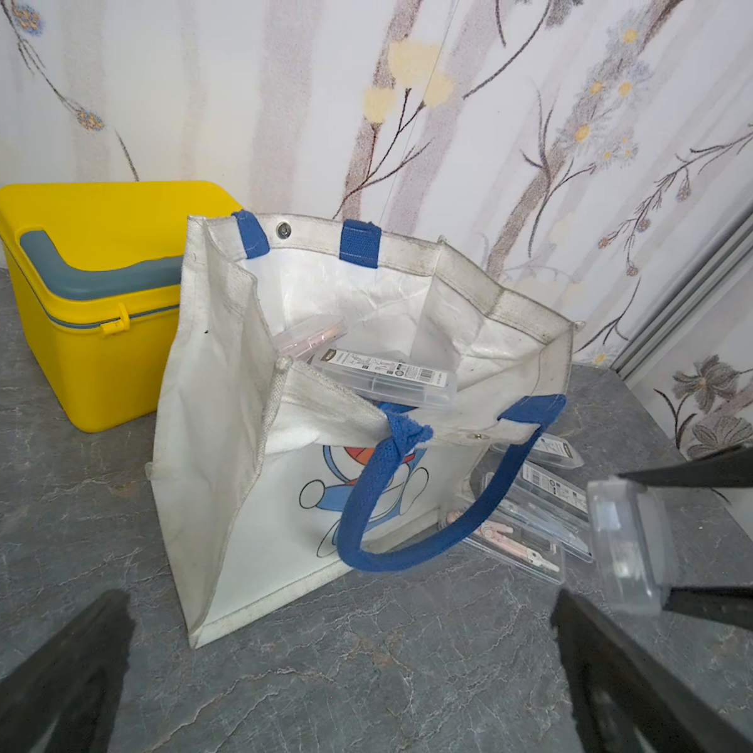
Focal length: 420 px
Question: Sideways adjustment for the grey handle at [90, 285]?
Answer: left 176 millimeters

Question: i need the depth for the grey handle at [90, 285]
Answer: around 294 millimeters

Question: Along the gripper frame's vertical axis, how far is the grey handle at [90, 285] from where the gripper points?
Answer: up 6 millimeters

